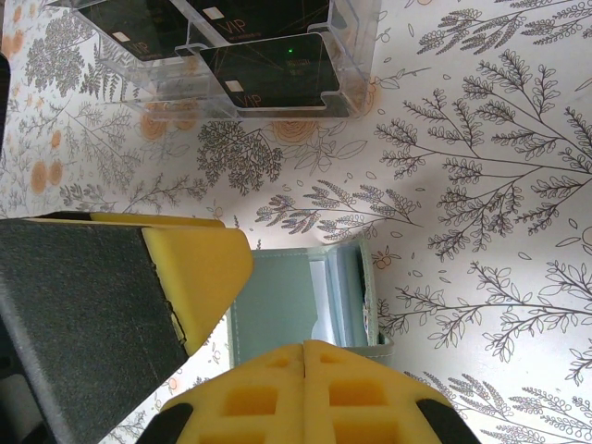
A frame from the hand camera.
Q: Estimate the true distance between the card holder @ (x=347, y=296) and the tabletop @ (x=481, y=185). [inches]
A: 3.6 in
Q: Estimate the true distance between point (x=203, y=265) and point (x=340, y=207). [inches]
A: 5.1 in
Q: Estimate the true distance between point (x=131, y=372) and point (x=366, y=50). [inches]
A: 8.0 in
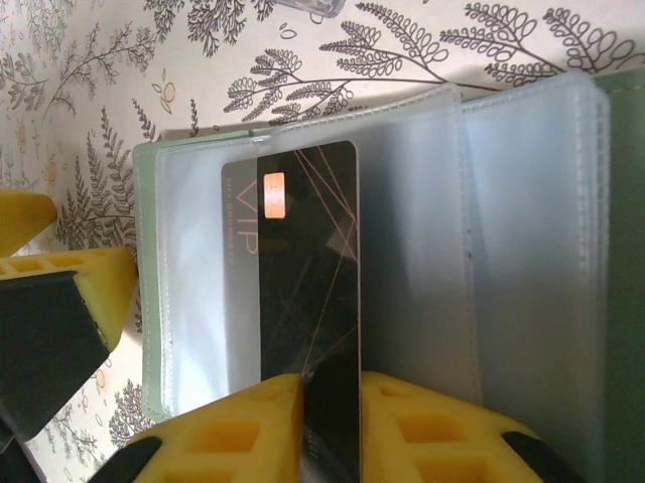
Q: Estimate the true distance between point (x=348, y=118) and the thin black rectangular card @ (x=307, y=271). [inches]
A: 1.6 in
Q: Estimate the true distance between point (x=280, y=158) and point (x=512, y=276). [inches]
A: 2.3 in
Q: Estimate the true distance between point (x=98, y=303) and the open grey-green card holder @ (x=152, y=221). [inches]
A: 1.4 in
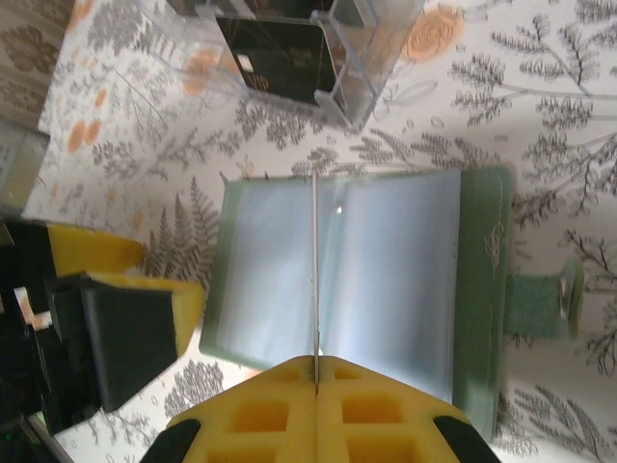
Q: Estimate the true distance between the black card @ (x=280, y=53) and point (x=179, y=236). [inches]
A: 5.7 in
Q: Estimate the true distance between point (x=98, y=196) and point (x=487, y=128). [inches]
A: 13.5 in
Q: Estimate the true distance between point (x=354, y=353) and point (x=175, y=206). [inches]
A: 7.0 in
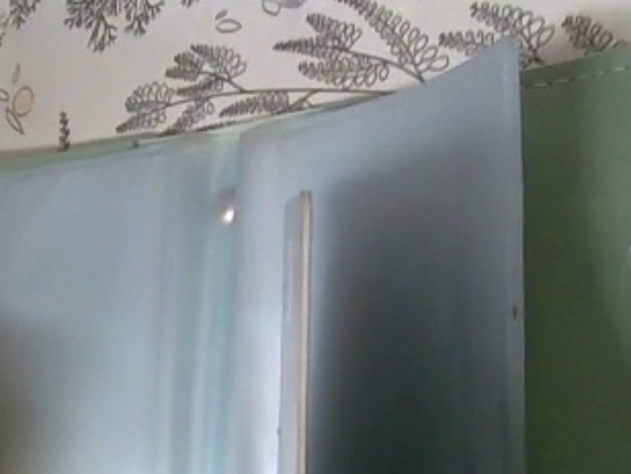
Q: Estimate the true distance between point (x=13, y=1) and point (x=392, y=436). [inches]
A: 6.0 in
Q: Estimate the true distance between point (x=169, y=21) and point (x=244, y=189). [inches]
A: 2.0 in
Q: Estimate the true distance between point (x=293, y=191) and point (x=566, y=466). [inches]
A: 2.4 in
